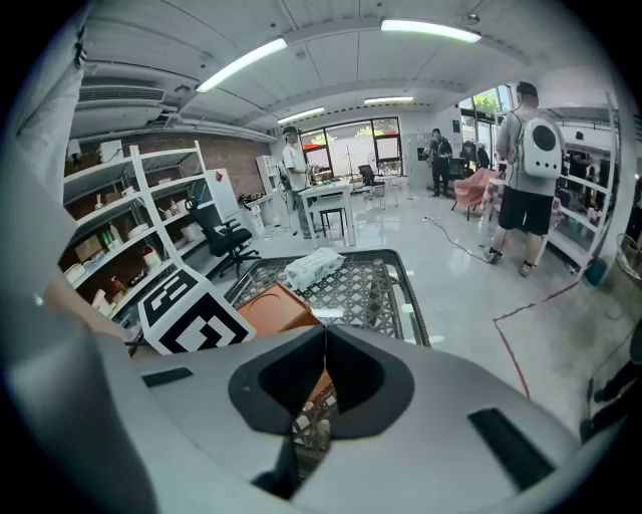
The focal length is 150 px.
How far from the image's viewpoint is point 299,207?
2188 millimetres

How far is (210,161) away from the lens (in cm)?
243.8

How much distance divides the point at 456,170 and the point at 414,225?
4.168 meters

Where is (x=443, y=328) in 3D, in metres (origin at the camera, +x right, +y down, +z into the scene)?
(0.797, 0.522, 0.811)

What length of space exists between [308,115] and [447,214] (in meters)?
4.691

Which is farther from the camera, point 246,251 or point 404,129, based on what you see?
point 404,129

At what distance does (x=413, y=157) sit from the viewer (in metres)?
3.841

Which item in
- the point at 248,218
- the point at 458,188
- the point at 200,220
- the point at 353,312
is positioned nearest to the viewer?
the point at 353,312

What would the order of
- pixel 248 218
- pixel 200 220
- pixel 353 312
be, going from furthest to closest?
1. pixel 248 218
2. pixel 200 220
3. pixel 353 312

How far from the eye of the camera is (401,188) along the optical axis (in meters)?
4.345

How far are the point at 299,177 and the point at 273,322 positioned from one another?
2033mm

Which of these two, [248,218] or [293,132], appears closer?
[293,132]

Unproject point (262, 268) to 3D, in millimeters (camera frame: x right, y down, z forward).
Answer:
(-278, 71, 622)

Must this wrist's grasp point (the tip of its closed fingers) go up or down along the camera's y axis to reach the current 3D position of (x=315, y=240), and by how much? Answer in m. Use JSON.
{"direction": "up", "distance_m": 0.212}

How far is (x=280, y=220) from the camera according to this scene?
382.3cm

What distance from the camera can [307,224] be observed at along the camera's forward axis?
231.3cm

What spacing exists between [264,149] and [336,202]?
4325 mm

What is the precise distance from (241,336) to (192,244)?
2.288 metres

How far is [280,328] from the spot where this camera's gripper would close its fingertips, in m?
0.195

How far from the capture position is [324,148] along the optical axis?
4269 mm

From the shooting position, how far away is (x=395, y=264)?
0.470 metres

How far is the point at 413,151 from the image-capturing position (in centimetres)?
374.7

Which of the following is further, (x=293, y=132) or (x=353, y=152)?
(x=353, y=152)

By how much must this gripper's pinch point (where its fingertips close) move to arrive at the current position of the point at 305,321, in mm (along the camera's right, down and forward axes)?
(-36, 89, 183)

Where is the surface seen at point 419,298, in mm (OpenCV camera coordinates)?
(750, 376, 1079)

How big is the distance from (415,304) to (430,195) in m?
4.317

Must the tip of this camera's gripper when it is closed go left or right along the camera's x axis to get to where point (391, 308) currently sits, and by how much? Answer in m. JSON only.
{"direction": "right", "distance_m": 0.166}
